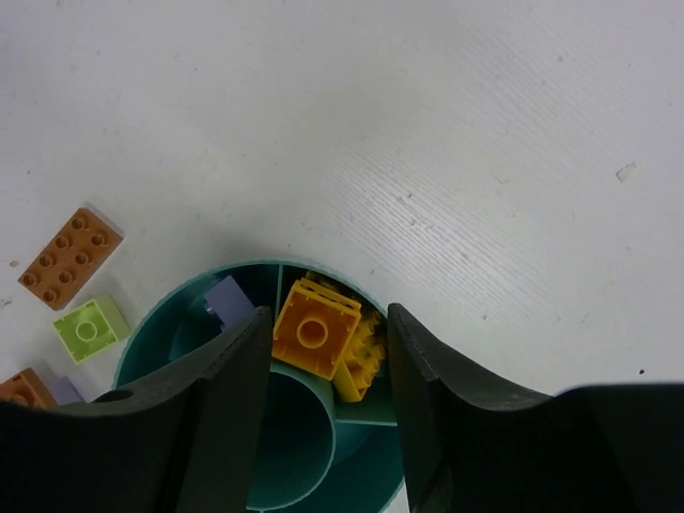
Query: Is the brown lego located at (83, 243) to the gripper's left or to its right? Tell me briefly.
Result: Going by the photo, left.
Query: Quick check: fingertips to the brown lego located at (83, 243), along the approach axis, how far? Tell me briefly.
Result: Approximately 10.4cm.
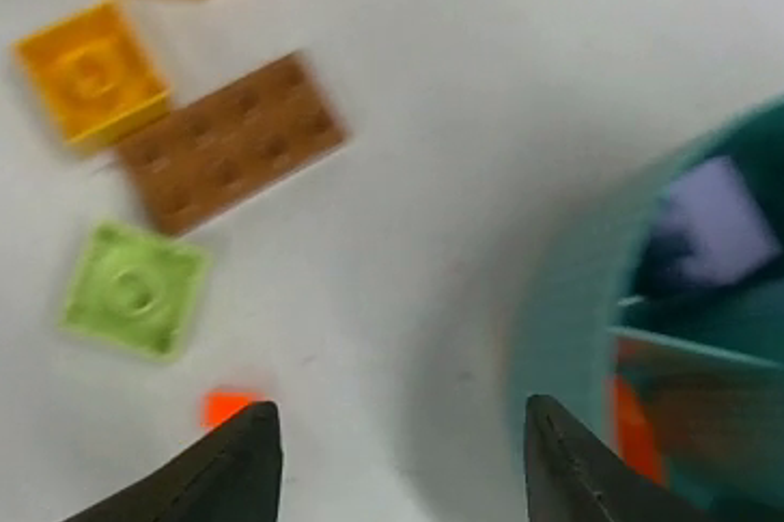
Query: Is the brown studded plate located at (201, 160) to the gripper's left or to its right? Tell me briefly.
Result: Going by the photo, left.
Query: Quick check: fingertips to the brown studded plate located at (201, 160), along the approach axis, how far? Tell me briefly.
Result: Approximately 11.3cm.
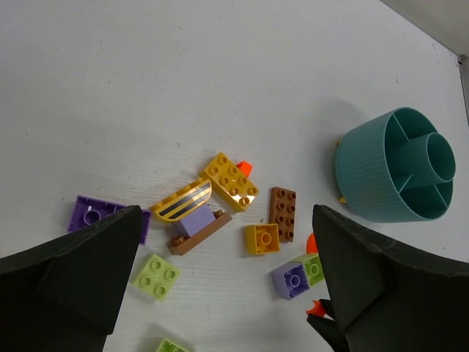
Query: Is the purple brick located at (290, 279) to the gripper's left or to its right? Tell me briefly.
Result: Going by the photo, right.
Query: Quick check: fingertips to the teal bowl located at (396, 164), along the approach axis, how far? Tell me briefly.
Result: Approximately 15.9cm.
